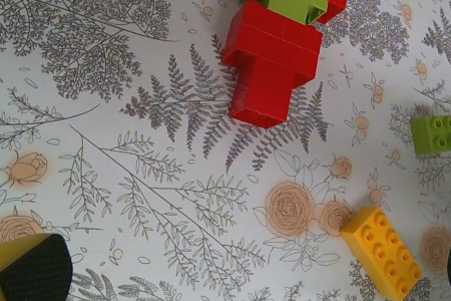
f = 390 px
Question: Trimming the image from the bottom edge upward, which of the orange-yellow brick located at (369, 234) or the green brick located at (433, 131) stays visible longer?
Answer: The green brick.

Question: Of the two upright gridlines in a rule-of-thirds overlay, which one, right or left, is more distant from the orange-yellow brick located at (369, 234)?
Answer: Left.

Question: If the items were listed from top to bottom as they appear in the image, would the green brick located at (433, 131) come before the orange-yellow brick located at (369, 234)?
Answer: Yes.

